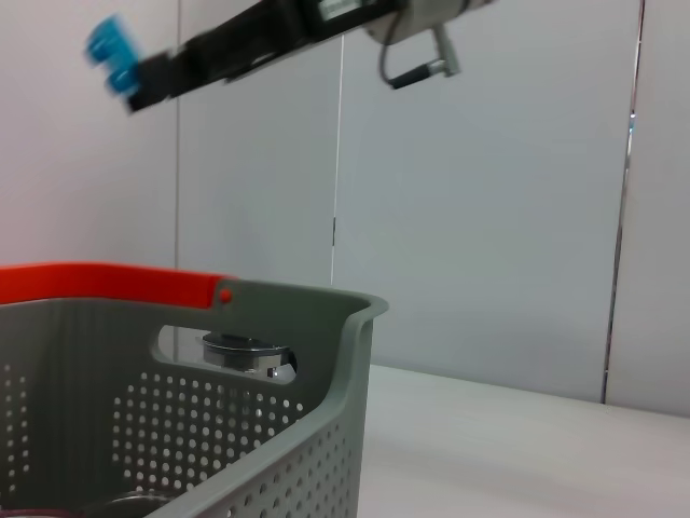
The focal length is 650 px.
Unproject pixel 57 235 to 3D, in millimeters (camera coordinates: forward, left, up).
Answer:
(500, 212, 21)

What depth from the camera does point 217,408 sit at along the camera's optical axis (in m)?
0.435

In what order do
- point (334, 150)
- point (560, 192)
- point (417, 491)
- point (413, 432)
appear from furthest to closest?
point (334, 150) → point (560, 192) → point (413, 432) → point (417, 491)

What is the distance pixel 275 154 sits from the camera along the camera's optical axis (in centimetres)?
78.8

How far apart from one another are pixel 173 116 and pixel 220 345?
217 millimetres

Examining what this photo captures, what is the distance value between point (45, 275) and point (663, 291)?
67.2 cm

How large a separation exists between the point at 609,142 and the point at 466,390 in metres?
0.353

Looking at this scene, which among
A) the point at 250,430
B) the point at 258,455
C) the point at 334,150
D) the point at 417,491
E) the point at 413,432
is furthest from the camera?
the point at 334,150

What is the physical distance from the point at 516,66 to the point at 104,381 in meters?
0.634

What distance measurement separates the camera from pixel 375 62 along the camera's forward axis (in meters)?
0.921

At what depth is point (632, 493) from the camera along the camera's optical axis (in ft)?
1.915

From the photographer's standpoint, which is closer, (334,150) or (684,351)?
(684,351)

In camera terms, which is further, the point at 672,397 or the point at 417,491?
the point at 672,397

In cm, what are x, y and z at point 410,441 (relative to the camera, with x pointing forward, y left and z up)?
(67.5, -7.3, -18.3)

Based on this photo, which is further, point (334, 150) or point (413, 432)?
point (334, 150)

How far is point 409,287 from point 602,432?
1.033ft

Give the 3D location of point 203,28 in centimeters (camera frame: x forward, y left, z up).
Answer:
(63.2, 12.9, 22.5)

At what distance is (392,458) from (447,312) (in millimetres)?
311

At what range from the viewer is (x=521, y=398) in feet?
2.720

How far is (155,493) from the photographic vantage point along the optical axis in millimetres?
455

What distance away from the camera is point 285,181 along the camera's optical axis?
0.814 metres

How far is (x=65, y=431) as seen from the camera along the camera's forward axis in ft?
1.494

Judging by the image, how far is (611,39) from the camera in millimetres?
783
